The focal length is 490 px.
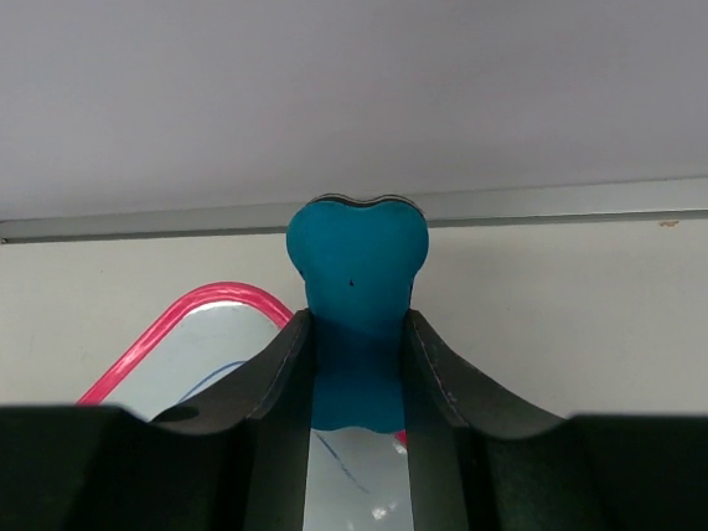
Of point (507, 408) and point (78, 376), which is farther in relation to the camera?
point (78, 376)

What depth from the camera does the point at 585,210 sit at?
312 mm

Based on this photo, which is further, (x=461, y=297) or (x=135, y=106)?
(x=461, y=297)

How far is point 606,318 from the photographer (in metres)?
0.287

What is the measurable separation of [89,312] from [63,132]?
0.632 ft

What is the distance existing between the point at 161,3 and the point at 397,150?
15.2 cm

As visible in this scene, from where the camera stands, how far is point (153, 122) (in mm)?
298

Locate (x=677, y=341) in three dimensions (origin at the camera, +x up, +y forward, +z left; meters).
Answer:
(-0.043, 0.269, -0.184)

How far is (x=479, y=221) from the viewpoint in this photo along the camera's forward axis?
34.2cm

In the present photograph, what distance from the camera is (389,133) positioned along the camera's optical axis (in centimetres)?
28.0

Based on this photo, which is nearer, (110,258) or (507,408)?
(507,408)

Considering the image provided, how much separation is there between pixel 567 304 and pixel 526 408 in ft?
0.801

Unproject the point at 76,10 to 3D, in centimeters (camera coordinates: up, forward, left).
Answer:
(11.0, 21.0, 12.0)

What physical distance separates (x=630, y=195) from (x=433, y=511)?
11.35 inches

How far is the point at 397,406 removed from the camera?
15.0 cm

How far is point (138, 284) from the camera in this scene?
44.0cm

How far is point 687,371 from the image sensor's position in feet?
0.862

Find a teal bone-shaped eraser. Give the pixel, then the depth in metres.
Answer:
(357, 274), 0.137 metres
